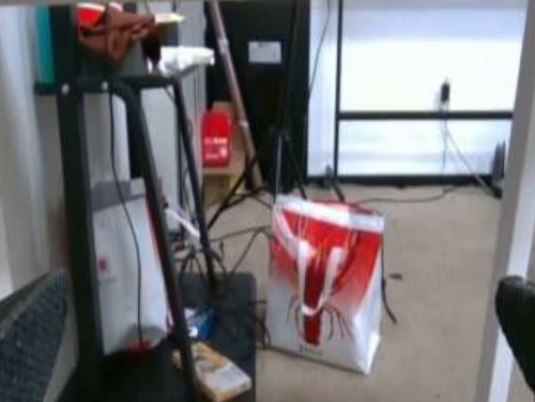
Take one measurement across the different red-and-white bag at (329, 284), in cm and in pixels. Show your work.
Actual size ~ 30.3 cm
Edge pixels: (267, 282), (383, 286)
Apparent size = sqrt((383 - 267)**2 + (286 - 282)**2) = 116 px
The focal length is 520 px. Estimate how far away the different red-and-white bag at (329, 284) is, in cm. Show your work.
Depth = focal length * actual size / apparent size = 520 * 30.3 / 116 = 135.8 cm
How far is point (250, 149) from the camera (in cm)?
276.5
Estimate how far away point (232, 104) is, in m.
2.83
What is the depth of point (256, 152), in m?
2.88
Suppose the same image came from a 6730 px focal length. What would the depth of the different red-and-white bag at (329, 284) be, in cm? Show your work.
Depth = focal length * actual size / apparent size = 6730 * 30.3 / 116 = 1757.9 cm
